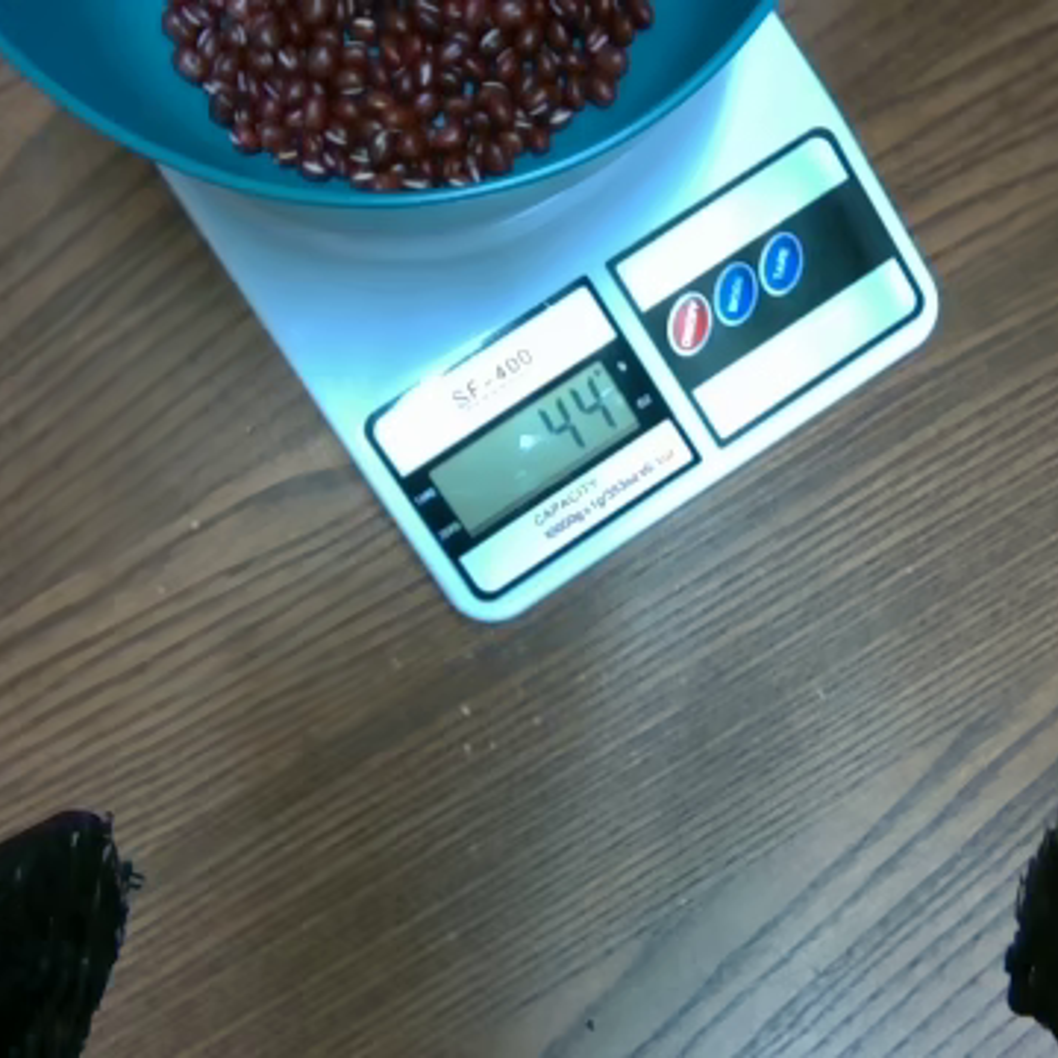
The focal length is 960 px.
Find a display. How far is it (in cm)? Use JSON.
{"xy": [562, 430], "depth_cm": 24.6}
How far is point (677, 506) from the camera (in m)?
0.264
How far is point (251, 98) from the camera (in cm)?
20.9
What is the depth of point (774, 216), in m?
0.246
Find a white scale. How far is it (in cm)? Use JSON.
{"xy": [562, 348], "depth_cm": 24.2}
